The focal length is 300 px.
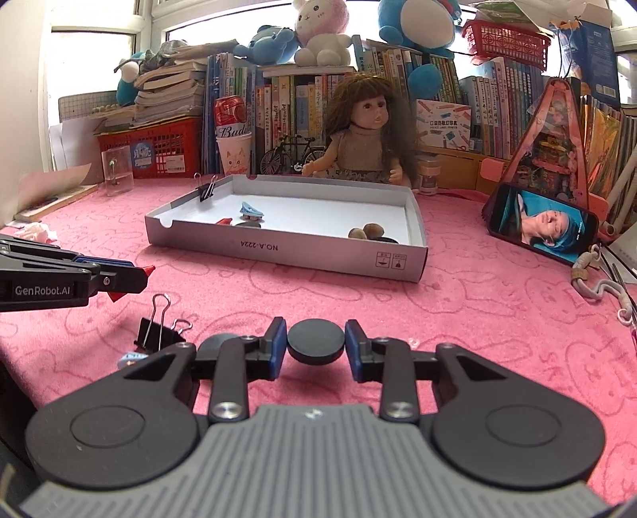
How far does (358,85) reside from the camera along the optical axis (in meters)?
0.442

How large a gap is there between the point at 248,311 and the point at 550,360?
0.772 ft

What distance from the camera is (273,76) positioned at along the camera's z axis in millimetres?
578

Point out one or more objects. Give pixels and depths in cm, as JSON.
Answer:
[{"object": "black disc", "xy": [316, 343], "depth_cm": 14.1}]

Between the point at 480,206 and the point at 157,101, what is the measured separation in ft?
2.519

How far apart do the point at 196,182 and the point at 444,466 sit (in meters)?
0.669

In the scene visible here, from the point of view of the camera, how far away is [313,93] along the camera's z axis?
1.948 feet

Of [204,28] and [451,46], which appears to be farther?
[204,28]

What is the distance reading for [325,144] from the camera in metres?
0.569

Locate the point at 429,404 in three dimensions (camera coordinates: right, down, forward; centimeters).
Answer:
(6.4, 8.4, 14.2)

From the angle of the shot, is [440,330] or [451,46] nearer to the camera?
[440,330]

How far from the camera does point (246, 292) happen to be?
23.8 cm

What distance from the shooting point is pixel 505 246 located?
0.336 metres

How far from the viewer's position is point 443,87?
1.708ft

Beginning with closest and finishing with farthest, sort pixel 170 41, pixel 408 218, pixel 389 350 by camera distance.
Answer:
pixel 389 350, pixel 408 218, pixel 170 41

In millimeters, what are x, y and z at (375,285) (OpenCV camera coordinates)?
(53, 27, 255)

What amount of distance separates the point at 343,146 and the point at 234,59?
35.3cm

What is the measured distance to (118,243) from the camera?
1.038 feet
